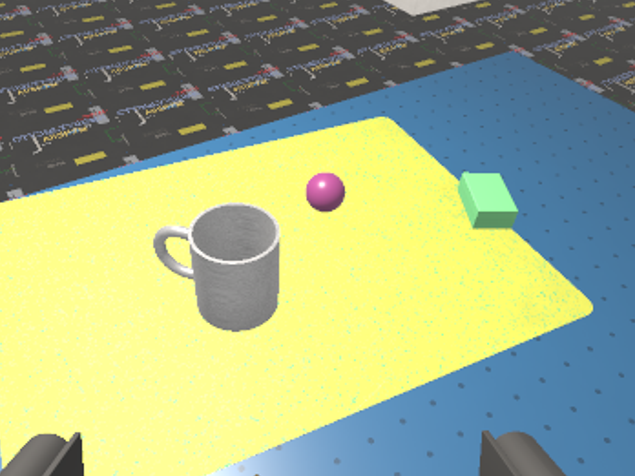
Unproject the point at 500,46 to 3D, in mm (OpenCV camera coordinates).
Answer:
(807, -843, 2533)

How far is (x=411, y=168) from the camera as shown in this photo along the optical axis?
631 millimetres

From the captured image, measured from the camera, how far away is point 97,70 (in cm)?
216.6

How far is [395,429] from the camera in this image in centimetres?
39.3

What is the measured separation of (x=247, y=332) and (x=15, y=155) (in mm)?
1595

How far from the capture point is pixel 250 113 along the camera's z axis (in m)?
1.992

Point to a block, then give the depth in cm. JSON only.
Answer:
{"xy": [486, 201], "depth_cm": 55.5}

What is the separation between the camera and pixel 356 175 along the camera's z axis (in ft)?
2.015

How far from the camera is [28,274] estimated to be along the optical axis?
18.77 inches

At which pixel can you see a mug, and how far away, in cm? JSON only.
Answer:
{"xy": [229, 283], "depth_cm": 40.8}

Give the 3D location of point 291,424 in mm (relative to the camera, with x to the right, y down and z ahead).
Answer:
(-19, 132, 390)

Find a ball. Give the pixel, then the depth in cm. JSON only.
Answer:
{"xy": [325, 192], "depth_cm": 53.7}

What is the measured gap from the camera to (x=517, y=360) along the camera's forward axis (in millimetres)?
446

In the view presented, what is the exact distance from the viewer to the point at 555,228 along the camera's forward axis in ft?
1.868

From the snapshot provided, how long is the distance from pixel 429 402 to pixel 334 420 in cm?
7.3
